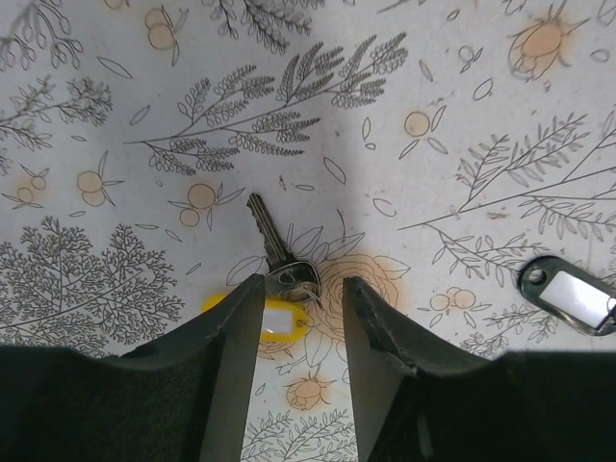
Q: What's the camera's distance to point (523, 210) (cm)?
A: 15 cm
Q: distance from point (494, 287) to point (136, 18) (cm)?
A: 17 cm
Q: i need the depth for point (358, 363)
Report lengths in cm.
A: 11 cm
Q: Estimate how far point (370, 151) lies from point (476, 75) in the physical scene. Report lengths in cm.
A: 5 cm
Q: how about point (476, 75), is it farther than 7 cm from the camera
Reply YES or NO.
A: YES
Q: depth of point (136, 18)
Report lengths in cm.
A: 13 cm
